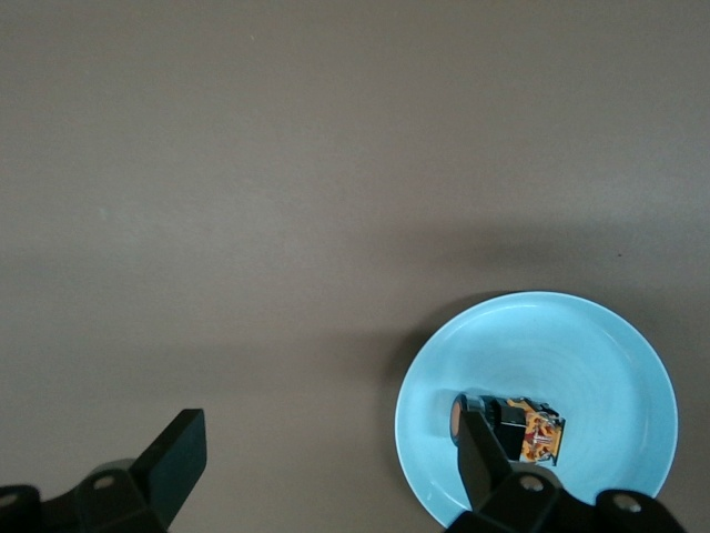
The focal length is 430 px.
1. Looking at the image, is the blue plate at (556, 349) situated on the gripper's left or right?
right
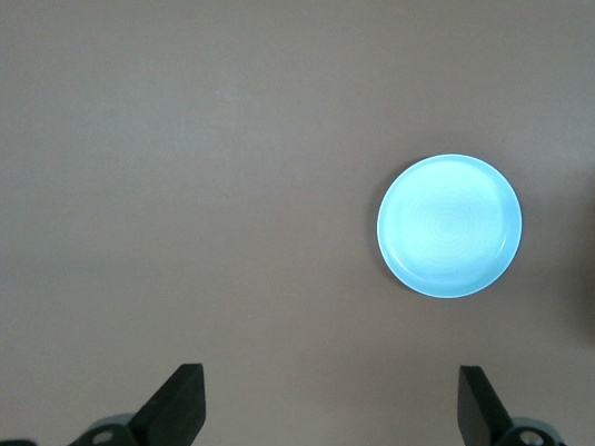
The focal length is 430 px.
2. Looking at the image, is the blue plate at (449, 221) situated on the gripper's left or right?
right
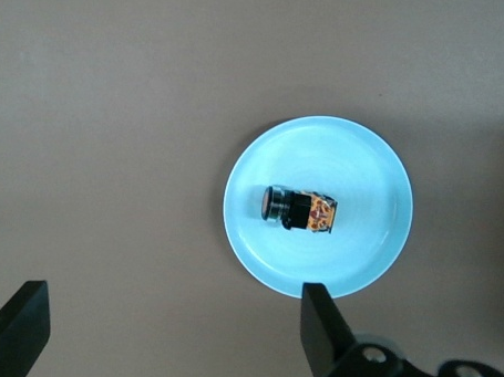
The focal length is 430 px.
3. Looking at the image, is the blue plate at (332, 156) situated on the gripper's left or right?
right
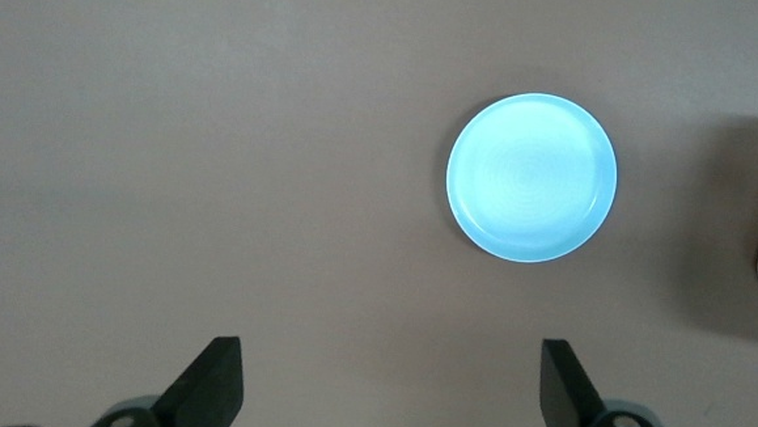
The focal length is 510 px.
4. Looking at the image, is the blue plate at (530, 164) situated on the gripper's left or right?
right
